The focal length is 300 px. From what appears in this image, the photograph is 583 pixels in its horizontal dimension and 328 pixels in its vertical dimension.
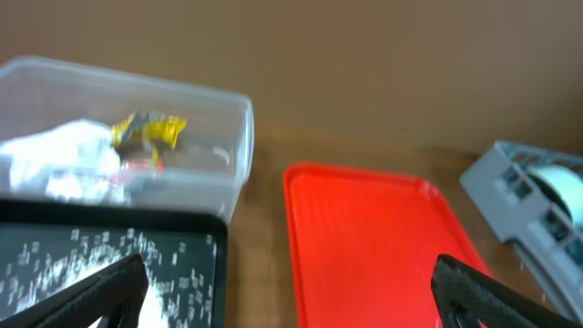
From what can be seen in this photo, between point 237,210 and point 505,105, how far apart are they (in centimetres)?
58.6

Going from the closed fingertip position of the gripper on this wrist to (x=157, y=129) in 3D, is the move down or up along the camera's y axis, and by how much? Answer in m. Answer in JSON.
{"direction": "up", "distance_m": 0.087}

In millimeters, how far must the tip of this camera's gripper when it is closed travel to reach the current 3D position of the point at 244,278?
279

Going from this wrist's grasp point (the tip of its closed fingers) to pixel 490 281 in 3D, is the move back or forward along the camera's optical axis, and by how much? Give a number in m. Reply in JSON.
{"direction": "back", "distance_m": 0.023}

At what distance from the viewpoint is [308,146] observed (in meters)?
0.581

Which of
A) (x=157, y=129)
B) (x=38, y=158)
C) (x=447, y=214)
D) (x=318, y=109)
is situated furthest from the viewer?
(x=318, y=109)

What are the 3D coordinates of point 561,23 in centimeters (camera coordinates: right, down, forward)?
(46.8, -24.6, 51.0)

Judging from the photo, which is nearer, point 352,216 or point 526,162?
point 352,216

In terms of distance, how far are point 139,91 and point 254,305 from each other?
1.098 feet

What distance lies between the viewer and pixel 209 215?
1.172 feet

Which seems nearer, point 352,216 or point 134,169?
point 134,169

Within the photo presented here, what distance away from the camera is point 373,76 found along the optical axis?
54.5 cm

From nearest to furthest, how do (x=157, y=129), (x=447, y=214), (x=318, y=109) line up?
(x=157, y=129)
(x=447, y=214)
(x=318, y=109)

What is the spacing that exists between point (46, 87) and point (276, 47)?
1.115 feet

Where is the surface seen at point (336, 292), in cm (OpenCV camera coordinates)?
(5.5, 15.7, 36.2)

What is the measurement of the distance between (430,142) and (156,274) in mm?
594

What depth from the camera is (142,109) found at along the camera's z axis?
446 millimetres

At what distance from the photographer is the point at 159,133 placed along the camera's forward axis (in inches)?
17.73

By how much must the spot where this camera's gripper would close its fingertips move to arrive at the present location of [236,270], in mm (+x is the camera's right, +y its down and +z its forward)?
(-66, 93, 260)

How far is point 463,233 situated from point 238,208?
365 millimetres

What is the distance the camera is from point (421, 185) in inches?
21.96

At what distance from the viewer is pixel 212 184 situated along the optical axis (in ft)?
1.067

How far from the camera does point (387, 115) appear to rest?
1.977ft

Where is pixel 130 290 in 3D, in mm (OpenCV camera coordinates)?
(-47, 37, 86)

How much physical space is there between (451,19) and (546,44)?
0.661 ft

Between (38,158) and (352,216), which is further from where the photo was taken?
(352,216)

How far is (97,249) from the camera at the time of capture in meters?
0.327
